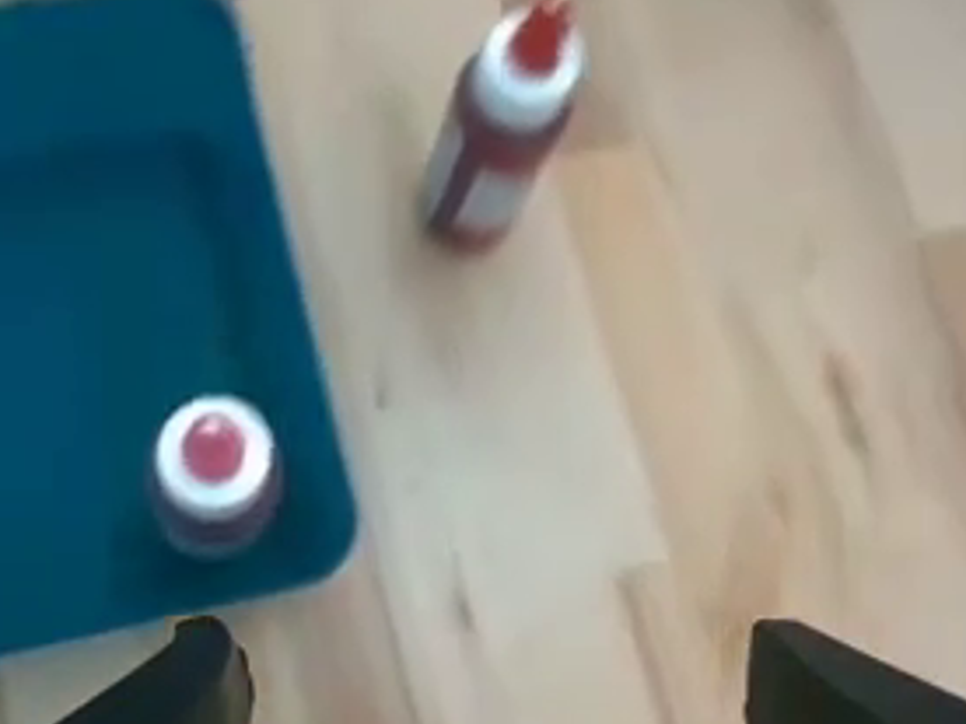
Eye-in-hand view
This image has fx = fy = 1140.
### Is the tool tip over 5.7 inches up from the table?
Yes.

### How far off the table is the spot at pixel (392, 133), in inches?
0.0 inches.

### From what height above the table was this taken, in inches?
14.5 inches.

